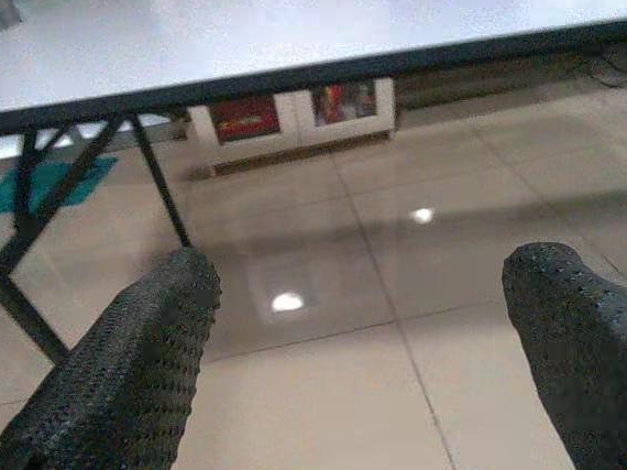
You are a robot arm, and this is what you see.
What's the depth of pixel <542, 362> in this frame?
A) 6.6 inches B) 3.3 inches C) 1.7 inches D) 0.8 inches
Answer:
B
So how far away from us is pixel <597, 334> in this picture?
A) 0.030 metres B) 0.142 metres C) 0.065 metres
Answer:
C
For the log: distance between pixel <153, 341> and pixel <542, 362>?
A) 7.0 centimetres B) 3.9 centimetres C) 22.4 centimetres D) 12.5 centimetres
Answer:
A
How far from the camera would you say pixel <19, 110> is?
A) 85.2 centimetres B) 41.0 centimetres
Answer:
B
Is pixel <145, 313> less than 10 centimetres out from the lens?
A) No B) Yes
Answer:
B
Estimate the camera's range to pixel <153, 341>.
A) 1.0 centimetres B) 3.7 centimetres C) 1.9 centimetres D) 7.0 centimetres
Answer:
D
